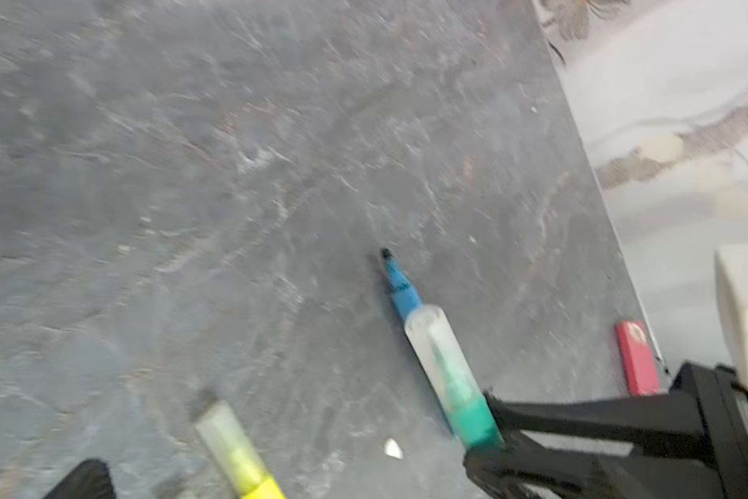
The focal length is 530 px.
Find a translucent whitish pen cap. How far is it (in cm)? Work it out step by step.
Position in the image: (221, 430)
Opposite edges: (208, 410), (257, 486)
Apparent span = sqrt((257 - 208)^2 + (486 - 410)^2) = 90 px
True span ≈ 3.7 cm
Depth = focal length * true span / apparent span = 530 * 3.7 / 90 = 21.8 cm
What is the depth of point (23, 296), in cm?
20.0
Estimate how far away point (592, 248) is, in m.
0.554
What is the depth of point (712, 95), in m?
0.605
